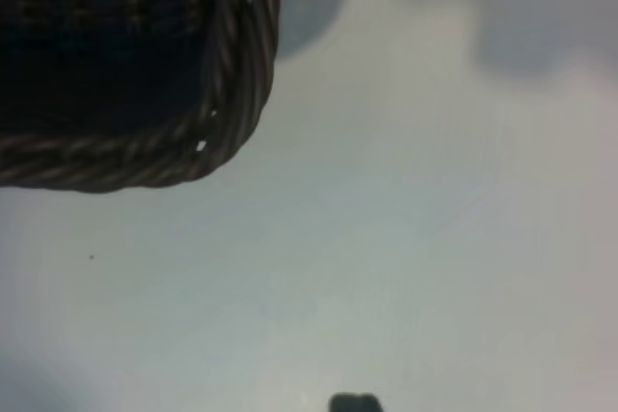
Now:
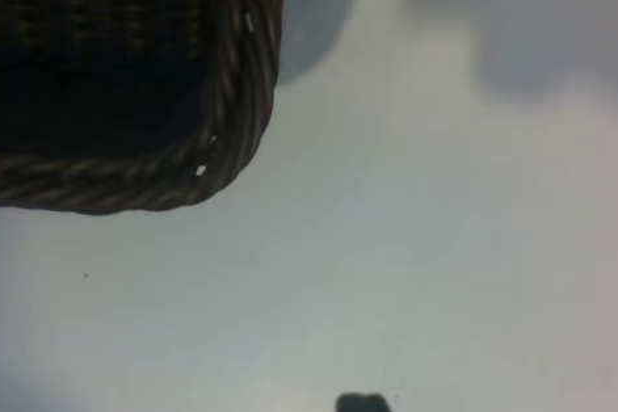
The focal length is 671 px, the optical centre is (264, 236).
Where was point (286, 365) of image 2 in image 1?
[291, 341]
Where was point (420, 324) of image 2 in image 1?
[424, 299]
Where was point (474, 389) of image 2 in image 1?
[479, 362]
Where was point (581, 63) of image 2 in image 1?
[586, 32]
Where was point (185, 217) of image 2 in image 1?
[188, 195]
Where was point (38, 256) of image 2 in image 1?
[42, 237]
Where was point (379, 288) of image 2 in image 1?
[383, 263]
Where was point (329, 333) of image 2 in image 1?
[334, 309]
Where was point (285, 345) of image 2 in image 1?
[289, 322]
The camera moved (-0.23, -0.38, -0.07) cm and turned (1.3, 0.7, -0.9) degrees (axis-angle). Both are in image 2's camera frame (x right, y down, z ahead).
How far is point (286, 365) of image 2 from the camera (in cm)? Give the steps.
Match in image 1: (291, 341)
Lens distortion: small
Corrected for the turn = (291, 341) rotated by (-1.3, -0.7, 0.9) degrees = (281, 357)
Parallax in y = 357 - 365 = -8 px, too small to triangulate
Estimated depth ≈ 30.8 cm
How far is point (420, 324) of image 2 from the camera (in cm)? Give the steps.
Match in image 1: (424, 299)
Lens distortion: small
Corrected for the turn = (424, 299) rotated by (-1.3, -0.7, 0.9) degrees = (415, 317)
Parallax in y = 317 - 324 = -7 px, too small to triangulate
Estimated depth ≈ 29.8 cm
